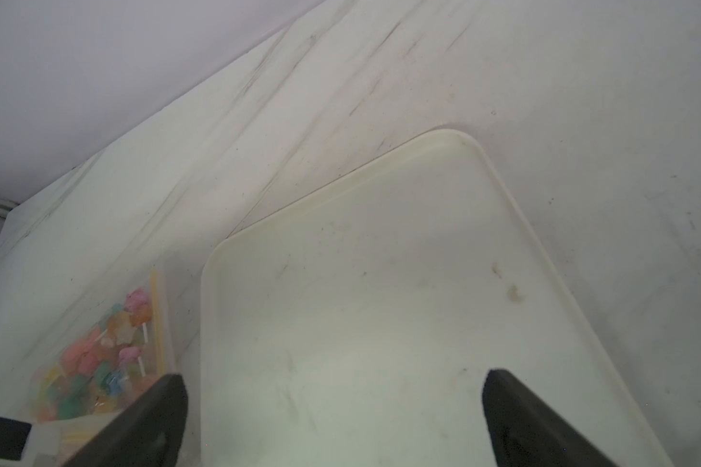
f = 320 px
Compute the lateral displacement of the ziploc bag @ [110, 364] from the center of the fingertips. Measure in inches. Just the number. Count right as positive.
-8.7
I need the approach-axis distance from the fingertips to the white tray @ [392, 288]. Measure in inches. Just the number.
4.8
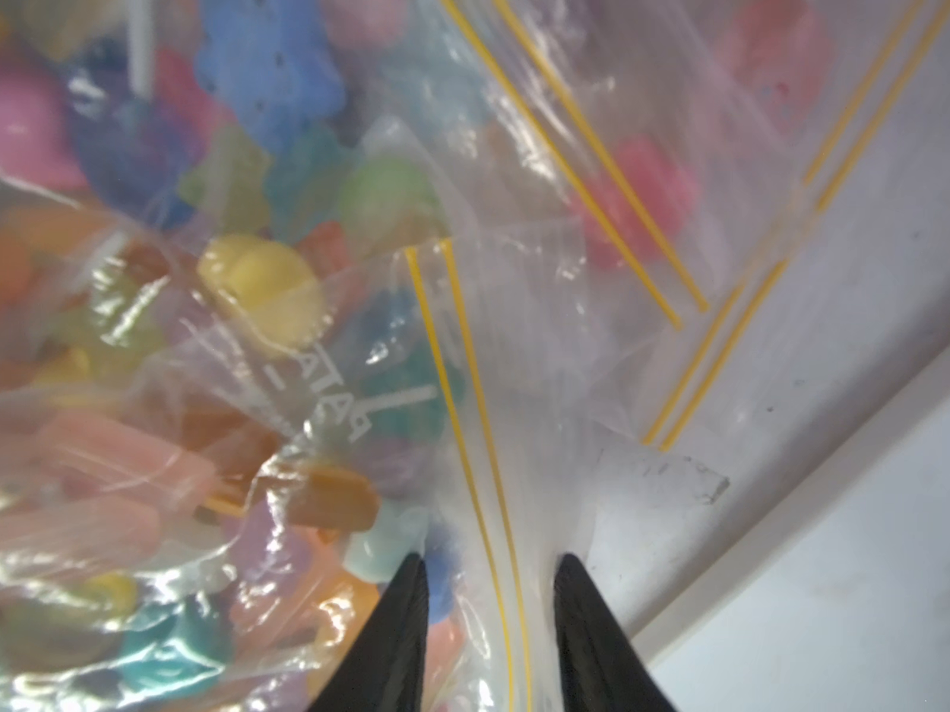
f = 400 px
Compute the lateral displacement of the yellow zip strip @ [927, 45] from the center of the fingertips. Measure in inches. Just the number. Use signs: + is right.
3.1
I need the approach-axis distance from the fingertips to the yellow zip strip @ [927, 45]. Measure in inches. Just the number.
1.0
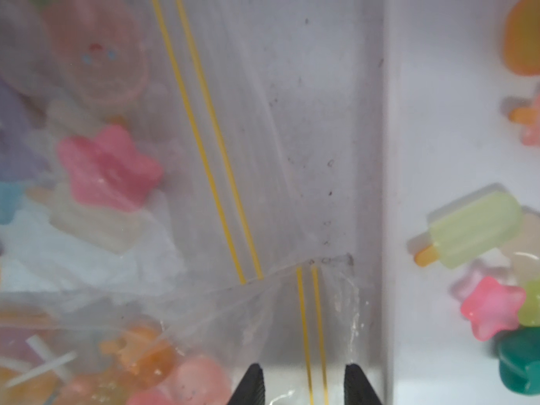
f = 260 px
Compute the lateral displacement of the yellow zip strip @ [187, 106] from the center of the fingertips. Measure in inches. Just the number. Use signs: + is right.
-1.4
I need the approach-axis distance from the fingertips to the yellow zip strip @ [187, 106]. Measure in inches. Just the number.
0.8
